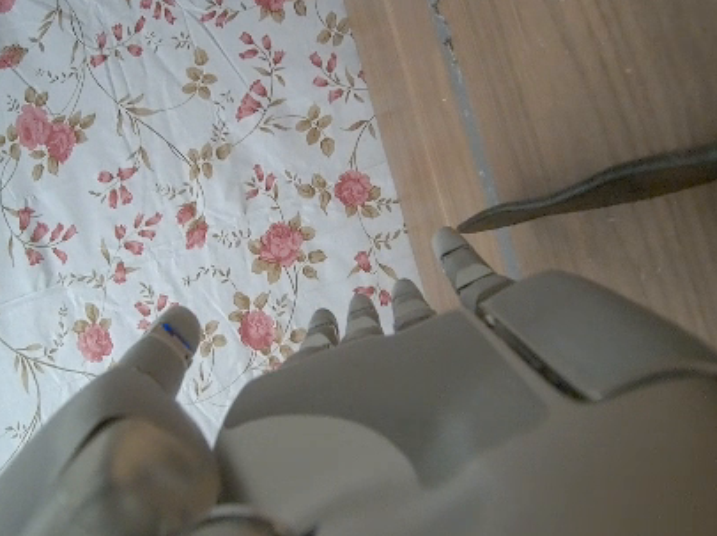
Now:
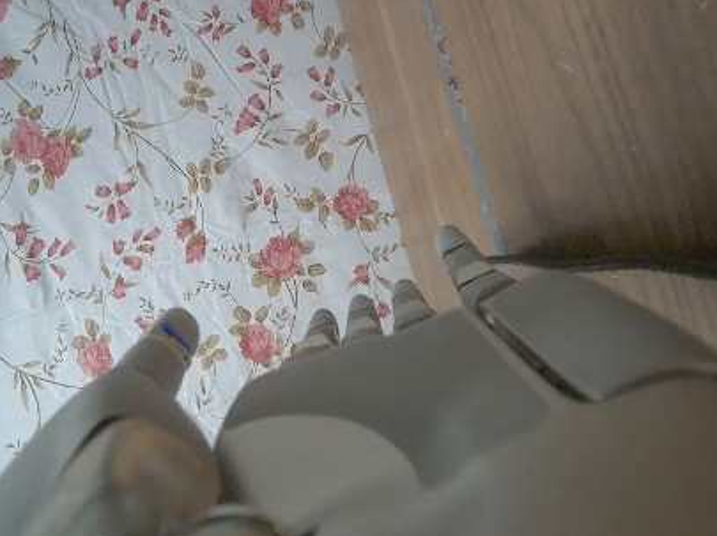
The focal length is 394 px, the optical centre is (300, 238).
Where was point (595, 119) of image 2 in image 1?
[588, 47]
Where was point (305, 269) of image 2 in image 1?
[305, 256]
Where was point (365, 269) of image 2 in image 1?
[367, 256]
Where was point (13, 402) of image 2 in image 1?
[13, 385]
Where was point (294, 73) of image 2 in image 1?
[296, 59]
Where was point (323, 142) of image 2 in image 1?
[324, 128]
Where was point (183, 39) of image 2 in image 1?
[186, 27]
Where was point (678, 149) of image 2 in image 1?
[674, 59]
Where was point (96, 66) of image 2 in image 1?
[101, 53]
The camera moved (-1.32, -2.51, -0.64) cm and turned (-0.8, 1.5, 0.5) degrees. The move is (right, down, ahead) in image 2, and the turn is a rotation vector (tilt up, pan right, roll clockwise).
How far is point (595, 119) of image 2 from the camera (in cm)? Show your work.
In image 1: (588, 47)
Lens distortion: small, but non-square pixels can throw off triangulation
Depth by eye: about 15.4 cm
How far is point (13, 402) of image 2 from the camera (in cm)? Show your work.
In image 1: (13, 385)
Lens distortion: small, but non-square pixels can throw off triangulation
Depth by eye: about 53.5 cm
